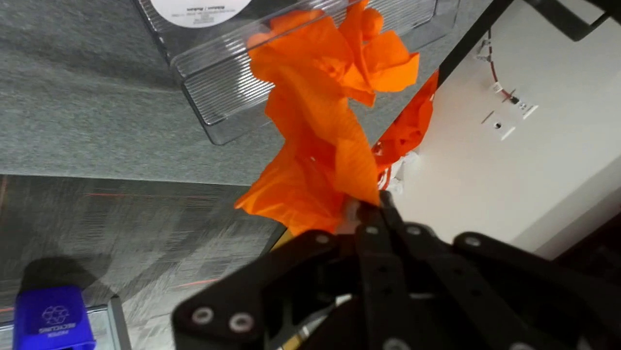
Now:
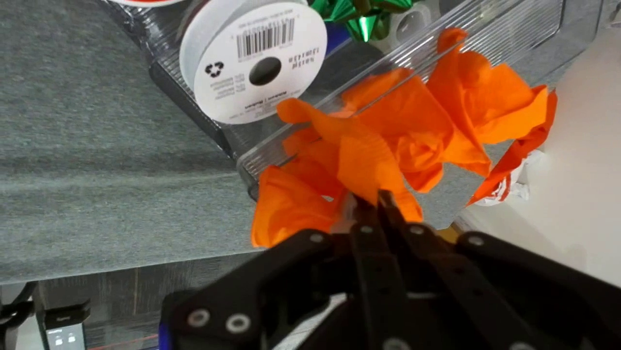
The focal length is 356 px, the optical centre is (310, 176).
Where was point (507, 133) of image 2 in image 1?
[389, 86]
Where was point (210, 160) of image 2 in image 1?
[134, 70]
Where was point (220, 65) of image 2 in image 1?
out of view
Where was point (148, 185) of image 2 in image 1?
[63, 83]
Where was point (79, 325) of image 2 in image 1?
out of view
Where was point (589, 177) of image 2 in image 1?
[448, 177]
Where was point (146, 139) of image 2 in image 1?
[72, 31]
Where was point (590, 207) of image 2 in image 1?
[446, 202]
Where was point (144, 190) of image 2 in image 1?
[58, 87]
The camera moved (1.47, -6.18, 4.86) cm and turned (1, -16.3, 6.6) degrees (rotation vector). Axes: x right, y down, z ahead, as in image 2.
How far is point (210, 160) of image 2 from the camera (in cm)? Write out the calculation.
Same point in image 1: (134, 70)
Lens distortion: small
Without the rotation = (134, 70) rotated by (-1, 16.3, -6.6) degrees = (238, 100)
Shift in y = 100 - 160 = -60 px
Pixels from centre = 100 - 176 = -76 px
Depth = (focal length × move down - pixels from centre × move ahead) / shift = (356 × (-6.18) - (-76) × 4.86) / (-60) = (-2200.08 - (-369.36)) / (-60) = -1830.72 / (-60) = 30.5 cm
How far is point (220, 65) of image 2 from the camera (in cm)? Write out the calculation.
Same point in image 1: out of view, so can't triangulate
Estimated depth ≈ 17.4 cm
